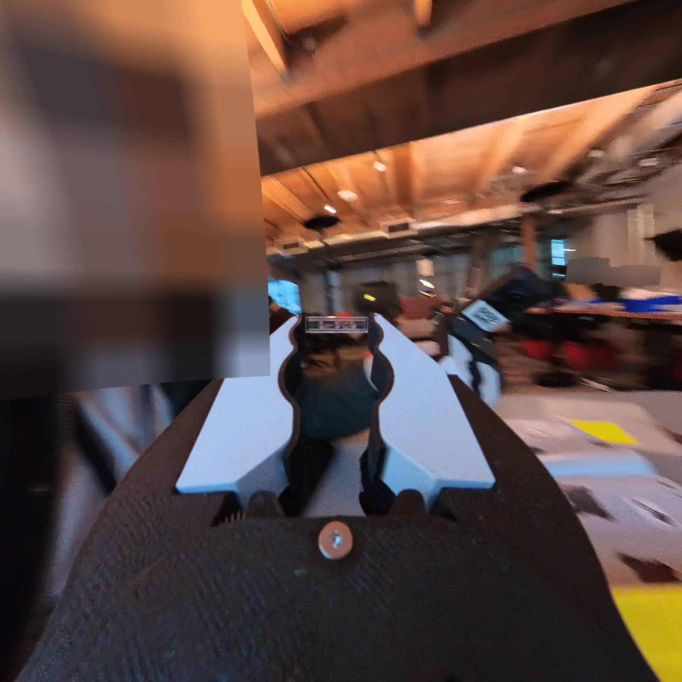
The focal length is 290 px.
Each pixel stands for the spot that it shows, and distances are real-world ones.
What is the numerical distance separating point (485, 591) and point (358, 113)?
3795 mm

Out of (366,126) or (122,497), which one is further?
(366,126)

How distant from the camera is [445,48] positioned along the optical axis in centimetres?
237.8

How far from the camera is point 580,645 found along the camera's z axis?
0.129 ft

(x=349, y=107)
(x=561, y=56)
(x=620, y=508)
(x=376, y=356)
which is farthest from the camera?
(x=349, y=107)

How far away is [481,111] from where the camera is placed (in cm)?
237.2

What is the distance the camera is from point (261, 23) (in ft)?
7.355

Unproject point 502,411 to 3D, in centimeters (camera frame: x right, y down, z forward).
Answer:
(33.4, 14.6, 59.0)

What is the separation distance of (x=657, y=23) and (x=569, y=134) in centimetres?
313.1

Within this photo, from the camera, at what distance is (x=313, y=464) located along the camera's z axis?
1.408 feet

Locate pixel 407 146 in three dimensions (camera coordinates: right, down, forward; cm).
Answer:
(104.8, -306.5, 450.2)

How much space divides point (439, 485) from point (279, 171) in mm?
4347

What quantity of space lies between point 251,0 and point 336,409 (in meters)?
3.176

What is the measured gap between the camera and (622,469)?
356 millimetres

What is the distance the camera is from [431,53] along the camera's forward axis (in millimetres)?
2404

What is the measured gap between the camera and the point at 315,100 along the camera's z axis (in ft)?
9.420

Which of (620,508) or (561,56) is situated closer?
(620,508)
